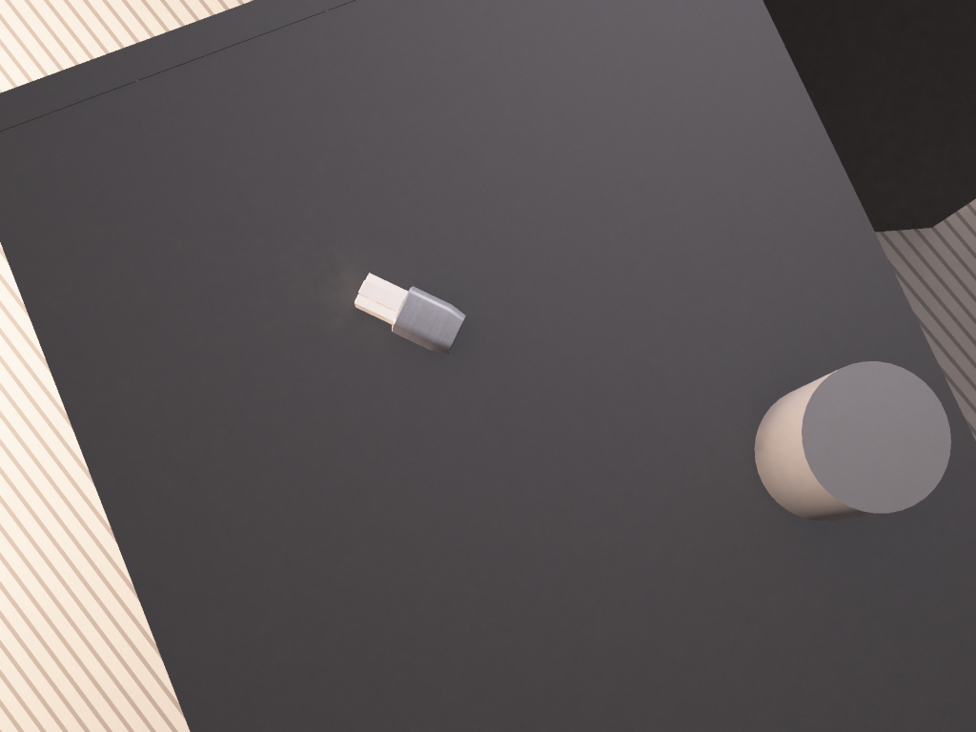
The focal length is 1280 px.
the point at column 909, row 198/the plug seen at column 412, row 314 closer to camera ... plug seen at column 412, row 314
the cylinder seen at column 854, row 443 depth from viewpoint (cm) ... 39.3
the point at column 61, row 727 depth value (cm) ... 99.3
camera-nearest of the point at column 937, row 201 and the point at column 841, row 684 ... point at column 841, row 684
the point at column 434, row 41 range from camera (cm) ... 46.1
range the plug seen at column 412, row 314 to the cylinder seen at column 854, row 443 (cm) ... 14.9
sensor-to-point at column 235, row 108 distance (cm) ... 45.2
